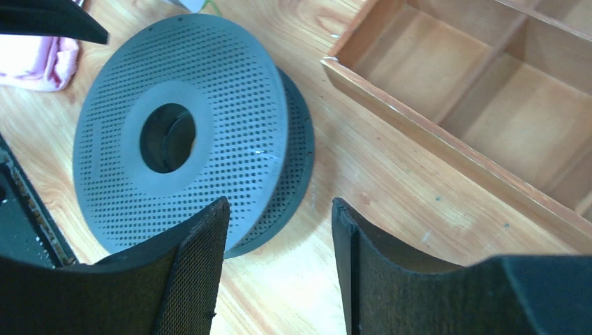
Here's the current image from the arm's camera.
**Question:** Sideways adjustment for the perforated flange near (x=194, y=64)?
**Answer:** Left by 2.7 inches.

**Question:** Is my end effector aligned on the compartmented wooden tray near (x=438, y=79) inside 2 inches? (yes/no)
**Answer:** No.

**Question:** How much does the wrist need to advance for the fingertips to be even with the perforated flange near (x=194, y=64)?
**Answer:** 4.9 inches.

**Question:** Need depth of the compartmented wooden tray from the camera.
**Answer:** 8.9 inches.

